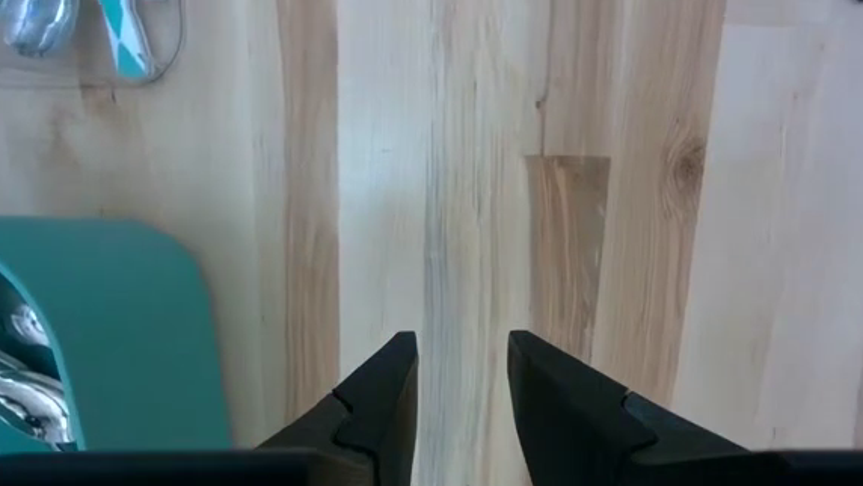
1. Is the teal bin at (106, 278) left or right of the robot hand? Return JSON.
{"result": "left"}
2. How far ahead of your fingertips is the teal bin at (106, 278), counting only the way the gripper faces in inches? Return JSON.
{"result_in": 2.5}
